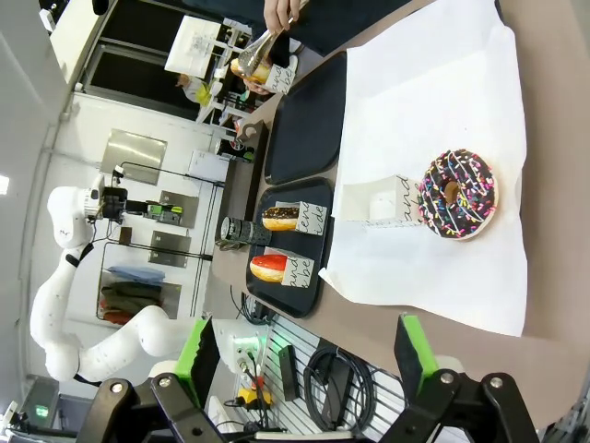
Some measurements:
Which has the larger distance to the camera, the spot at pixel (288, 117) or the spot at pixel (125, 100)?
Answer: the spot at pixel (125, 100)
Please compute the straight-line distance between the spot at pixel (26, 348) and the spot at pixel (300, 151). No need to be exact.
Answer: around 16 ft
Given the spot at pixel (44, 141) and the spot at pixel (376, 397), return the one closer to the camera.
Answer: the spot at pixel (376, 397)
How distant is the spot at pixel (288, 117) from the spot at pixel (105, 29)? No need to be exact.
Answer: around 15 ft
